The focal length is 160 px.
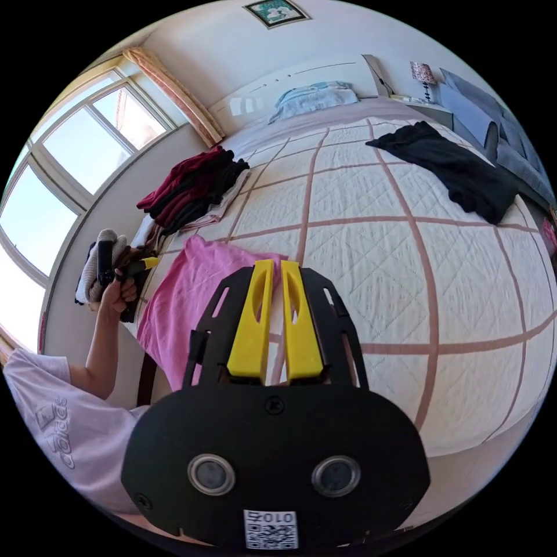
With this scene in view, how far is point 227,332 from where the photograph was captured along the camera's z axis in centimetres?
7.2

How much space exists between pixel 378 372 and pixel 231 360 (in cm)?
16.9

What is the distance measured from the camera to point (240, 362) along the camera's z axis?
6.2 centimetres

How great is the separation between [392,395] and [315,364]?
155mm

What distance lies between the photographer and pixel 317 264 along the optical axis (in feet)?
0.778

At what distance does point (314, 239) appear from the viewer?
0.260 meters

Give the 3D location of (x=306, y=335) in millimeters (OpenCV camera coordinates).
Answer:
(13, 24, 72)

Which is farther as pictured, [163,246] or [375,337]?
[163,246]

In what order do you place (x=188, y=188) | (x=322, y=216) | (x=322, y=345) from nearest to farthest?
(x=322, y=345)
(x=322, y=216)
(x=188, y=188)

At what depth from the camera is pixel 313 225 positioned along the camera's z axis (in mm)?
274

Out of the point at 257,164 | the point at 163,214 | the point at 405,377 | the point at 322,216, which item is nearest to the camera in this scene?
the point at 405,377

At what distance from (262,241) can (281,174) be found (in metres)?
0.270

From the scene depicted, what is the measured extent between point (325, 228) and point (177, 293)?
1.087 ft

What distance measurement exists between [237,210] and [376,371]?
46.8 cm

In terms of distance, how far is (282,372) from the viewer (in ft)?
0.637

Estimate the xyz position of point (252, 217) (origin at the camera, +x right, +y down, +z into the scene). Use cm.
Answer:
(-6.2, -15.7, 36.8)

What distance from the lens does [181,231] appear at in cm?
55.4

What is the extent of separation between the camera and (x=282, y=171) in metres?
0.429

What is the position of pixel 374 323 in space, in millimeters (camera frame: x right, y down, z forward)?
(113, 47, 169)

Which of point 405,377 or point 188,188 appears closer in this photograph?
point 405,377

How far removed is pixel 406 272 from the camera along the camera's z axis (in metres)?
0.172

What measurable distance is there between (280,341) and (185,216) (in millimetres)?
477

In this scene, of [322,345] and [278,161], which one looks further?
[278,161]
